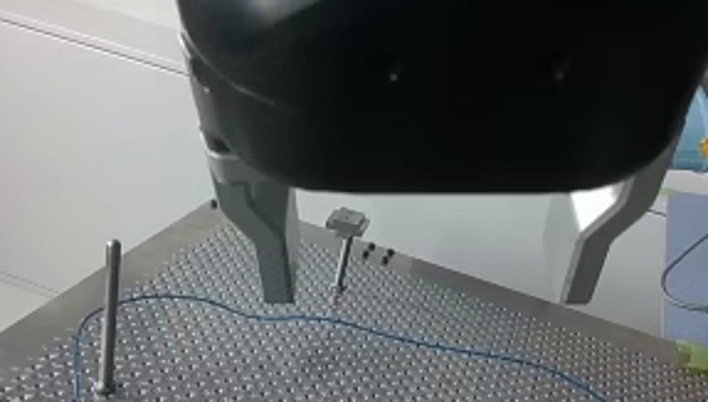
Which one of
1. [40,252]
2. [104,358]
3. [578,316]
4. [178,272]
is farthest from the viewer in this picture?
[40,252]

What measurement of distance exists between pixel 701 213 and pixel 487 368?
70.8cm

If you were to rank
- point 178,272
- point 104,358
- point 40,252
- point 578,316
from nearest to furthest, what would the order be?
point 104,358
point 178,272
point 578,316
point 40,252

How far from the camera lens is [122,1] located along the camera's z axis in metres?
1.899

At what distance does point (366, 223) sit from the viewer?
0.885 meters

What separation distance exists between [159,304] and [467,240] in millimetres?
841

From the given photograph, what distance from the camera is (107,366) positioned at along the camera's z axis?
0.688 metres

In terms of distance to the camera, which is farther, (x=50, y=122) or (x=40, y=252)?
(x=40, y=252)

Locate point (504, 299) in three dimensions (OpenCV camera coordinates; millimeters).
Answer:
(207, 136, 1022)

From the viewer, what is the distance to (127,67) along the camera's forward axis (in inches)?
65.27

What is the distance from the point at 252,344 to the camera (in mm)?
811

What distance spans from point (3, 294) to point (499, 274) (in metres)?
1.267

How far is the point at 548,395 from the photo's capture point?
0.832m

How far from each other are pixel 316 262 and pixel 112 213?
950 millimetres

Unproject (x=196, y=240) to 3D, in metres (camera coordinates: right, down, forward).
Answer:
(-0.211, 0.053, 1.003)

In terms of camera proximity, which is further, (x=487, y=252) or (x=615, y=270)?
(x=487, y=252)

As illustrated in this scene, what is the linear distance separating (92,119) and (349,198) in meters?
0.618

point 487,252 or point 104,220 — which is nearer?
point 487,252

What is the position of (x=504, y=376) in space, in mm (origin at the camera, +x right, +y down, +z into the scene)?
(174, 202, 850)

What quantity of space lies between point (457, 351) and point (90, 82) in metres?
1.173

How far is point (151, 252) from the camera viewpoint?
94.8cm

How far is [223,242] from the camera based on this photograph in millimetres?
1009

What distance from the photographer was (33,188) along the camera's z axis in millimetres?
1854
